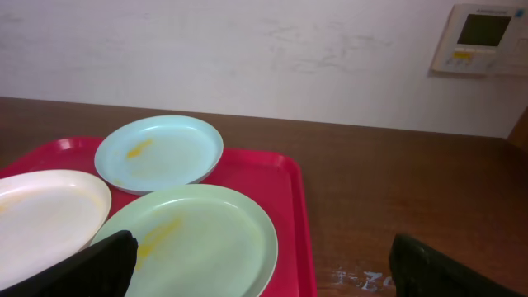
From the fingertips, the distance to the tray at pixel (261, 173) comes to 33.3cm.
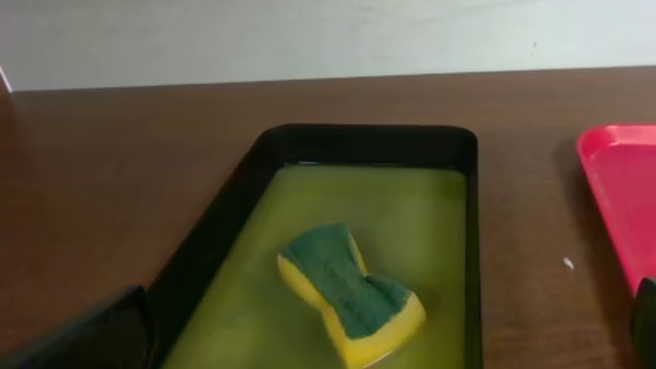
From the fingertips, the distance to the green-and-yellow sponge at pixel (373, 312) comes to 18.4cm.
